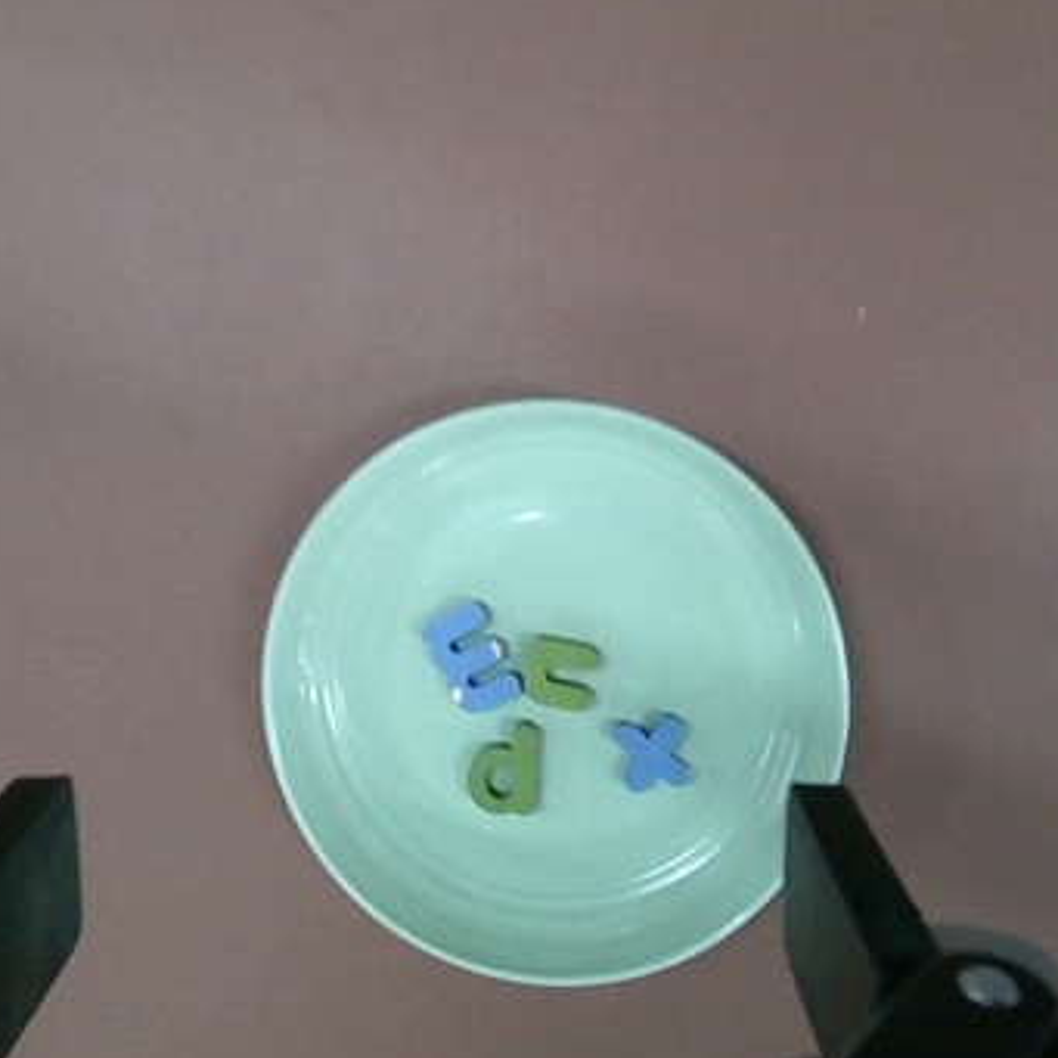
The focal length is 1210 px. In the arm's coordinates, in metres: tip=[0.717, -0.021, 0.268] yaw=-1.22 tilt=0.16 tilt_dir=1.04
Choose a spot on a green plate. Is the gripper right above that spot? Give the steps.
Green plate: at (609, 535)
Where the gripper would land: (557, 593)
Offset right in the image ≈ 0.019 m
Offset up in the image ≈ 0.021 m
Image right, in the arm's axes = (cos(yaw), sin(yaw)) = (cos(-1.22), sin(-1.22)) = (0.344, -0.939)
Image up, in the arm's axes = (-sin(yaw), cos(yaw)) = (0.939, 0.344)
Move = offset right × image right + offset up × image up = 0.019 × (0.344, -0.939) + 0.021 × (0.939, 0.344) = (0.026, -0.011) m
Target = tip + move = (0.717, -0.021) + (0.026, -0.011) = (0.743, -0.032) m
Distance to move = √(0.026² + (-0.011)²) = 0.028 m
Lined up (within 0.02 m)? 0.028 ≥ 0.02, so no
